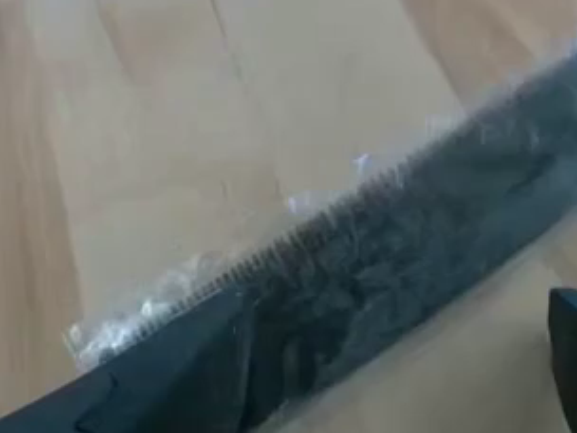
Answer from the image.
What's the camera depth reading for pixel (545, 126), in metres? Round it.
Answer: Around 0.13m
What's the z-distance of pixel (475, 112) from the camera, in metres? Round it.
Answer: Around 0.13m
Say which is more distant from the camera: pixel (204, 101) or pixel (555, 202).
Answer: Pixel (204, 101)
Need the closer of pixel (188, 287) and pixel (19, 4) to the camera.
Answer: Pixel (188, 287)
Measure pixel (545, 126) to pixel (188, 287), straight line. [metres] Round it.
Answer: Around 0.08m
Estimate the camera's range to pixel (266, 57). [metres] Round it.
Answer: Around 0.14m
